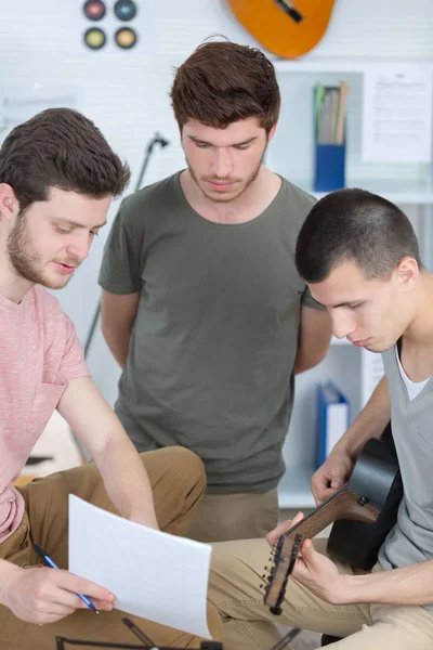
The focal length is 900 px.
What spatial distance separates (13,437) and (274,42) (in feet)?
6.50

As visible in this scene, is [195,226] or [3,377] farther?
[195,226]

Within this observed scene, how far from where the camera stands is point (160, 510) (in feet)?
6.57

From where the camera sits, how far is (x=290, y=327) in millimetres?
2389

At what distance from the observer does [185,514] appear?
207 centimetres

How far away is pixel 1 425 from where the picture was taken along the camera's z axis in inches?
70.7

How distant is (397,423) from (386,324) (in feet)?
0.77

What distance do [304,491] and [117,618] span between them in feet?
6.21

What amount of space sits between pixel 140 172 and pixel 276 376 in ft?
4.23

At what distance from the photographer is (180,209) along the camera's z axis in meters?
2.32

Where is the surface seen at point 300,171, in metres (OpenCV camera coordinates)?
(0.32, -0.59, 3.47)

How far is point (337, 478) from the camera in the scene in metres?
2.06

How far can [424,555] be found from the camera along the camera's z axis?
5.72ft

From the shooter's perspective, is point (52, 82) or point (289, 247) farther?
point (52, 82)

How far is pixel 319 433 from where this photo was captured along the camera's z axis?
3510mm

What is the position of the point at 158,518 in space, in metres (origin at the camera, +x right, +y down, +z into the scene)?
(-0.13, 0.43, 2.01)

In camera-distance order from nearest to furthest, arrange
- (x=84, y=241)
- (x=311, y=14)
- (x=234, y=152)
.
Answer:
1. (x=84, y=241)
2. (x=234, y=152)
3. (x=311, y=14)

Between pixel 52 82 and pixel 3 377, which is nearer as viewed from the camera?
pixel 3 377

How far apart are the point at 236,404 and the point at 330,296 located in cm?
77

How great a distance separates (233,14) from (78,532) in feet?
7.99

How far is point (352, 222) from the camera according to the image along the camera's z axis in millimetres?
1677

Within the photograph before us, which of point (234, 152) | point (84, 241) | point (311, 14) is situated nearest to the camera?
point (84, 241)

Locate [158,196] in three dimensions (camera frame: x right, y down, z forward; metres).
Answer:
(-0.15, -0.33, 2.35)
